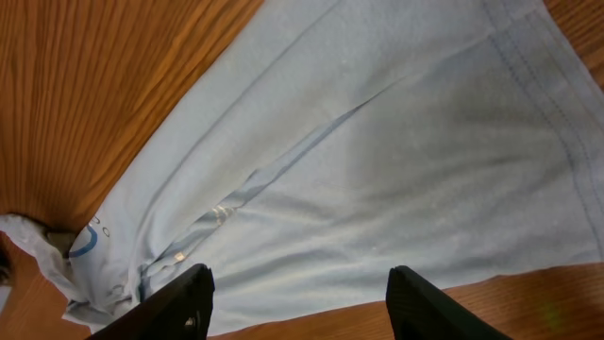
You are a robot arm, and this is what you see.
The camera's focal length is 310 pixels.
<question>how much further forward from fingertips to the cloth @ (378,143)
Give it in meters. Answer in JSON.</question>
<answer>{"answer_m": 0.11}</answer>
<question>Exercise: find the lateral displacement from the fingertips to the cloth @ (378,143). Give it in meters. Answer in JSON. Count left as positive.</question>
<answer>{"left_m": -0.05}</answer>
